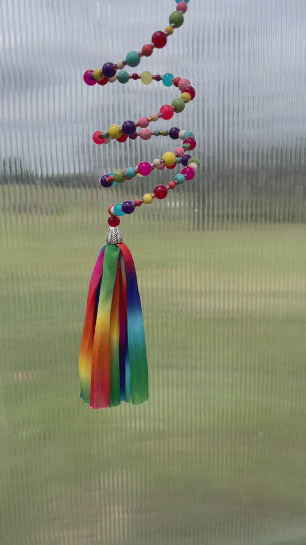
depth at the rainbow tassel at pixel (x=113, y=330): 41.6 cm
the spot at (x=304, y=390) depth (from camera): 55.3 cm
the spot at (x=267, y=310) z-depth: 53.6 cm
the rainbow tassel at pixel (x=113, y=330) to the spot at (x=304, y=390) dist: 22.6 cm
